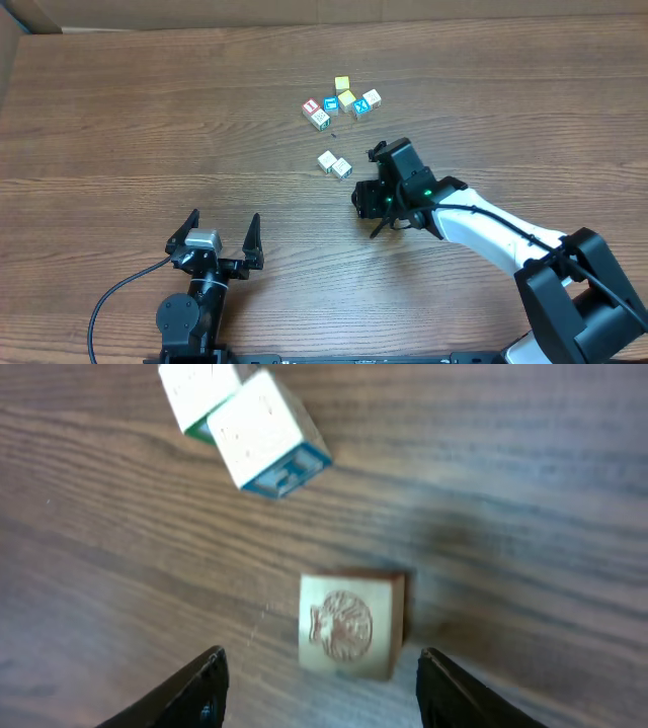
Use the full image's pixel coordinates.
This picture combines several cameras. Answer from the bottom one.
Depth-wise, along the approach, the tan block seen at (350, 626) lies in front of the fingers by 0.8 cm.
